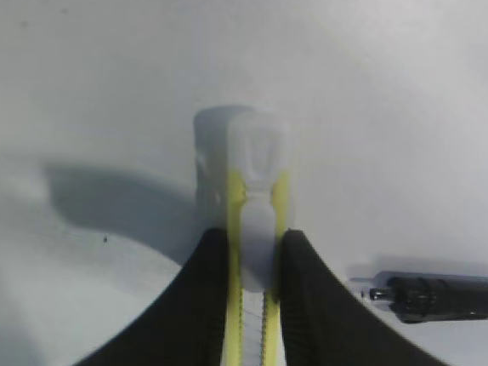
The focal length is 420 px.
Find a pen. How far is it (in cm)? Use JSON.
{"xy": [450, 297], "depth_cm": 13.7}
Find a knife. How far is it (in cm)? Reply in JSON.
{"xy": [250, 182], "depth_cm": 11.1}
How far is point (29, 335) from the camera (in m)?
0.12
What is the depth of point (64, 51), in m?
0.09
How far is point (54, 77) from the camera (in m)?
0.09
